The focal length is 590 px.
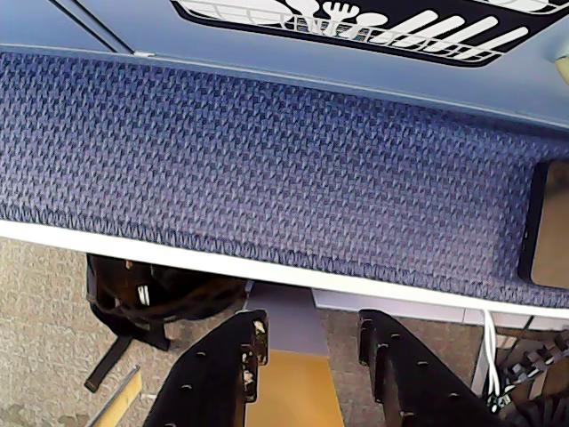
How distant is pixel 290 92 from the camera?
0.352 metres

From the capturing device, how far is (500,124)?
0.353 meters

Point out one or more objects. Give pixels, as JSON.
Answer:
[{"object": "black bag", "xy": [160, 294]}]

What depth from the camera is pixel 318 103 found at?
0.353 metres

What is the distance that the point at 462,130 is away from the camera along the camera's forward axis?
35.8 centimetres

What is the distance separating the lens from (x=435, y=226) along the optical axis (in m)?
0.363
